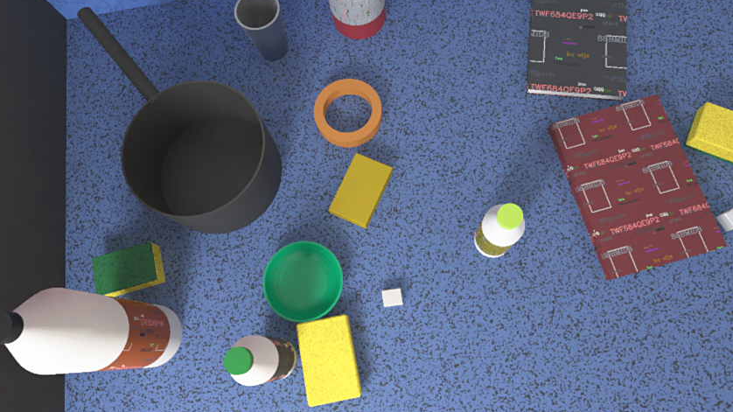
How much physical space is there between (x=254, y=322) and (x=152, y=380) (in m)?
0.163

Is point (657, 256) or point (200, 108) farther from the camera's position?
point (200, 108)

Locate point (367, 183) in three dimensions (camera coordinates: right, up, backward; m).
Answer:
(0.002, 0.034, -0.805)

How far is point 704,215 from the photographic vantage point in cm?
75.6

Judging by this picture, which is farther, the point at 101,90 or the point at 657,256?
the point at 101,90

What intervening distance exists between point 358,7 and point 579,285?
51.6 cm

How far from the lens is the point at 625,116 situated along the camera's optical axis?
2.629 feet

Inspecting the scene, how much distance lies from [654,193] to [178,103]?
700mm

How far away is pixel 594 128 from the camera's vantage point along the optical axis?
0.801 metres

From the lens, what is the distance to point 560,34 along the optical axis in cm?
85.1

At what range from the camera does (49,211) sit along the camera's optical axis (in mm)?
814

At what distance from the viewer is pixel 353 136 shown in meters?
0.825

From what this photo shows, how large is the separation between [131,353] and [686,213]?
756 millimetres

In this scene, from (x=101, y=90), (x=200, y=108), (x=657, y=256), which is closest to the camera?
(x=657, y=256)

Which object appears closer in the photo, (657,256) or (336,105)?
(657,256)

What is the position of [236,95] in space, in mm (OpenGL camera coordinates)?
(-184, 156, -774)

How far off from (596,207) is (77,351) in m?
0.671

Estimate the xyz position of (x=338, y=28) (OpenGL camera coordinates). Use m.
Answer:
(-0.047, 0.291, -0.892)

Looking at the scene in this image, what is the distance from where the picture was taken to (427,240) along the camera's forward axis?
80.0cm

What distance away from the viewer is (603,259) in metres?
0.758

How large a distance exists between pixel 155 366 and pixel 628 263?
67.6 cm

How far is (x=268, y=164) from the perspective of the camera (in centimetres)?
76.2

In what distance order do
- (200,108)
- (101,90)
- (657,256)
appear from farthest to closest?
(101,90) > (200,108) > (657,256)
